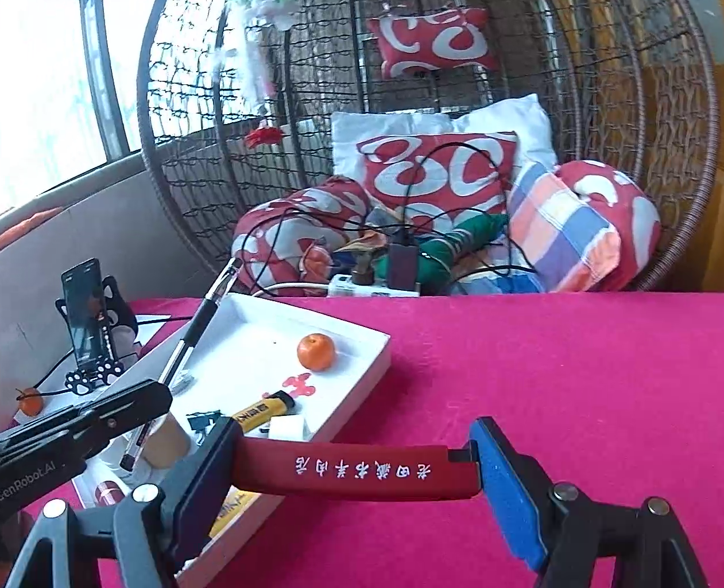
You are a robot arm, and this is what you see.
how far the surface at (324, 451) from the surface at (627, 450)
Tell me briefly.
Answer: Around 26.1 centimetres.
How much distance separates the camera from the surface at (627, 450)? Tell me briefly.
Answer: Roughly 20.4 centimetres from the viewpoint.
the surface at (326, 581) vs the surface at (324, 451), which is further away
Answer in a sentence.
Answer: The surface at (326, 581) sits farther back.
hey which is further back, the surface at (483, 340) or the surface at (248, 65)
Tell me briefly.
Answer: Probably the surface at (248, 65).
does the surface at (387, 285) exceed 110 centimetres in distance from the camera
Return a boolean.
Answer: false
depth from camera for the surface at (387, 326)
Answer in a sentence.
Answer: That's 41.0 centimetres.
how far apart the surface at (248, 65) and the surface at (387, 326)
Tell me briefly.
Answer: Approximately 53.5 centimetres.
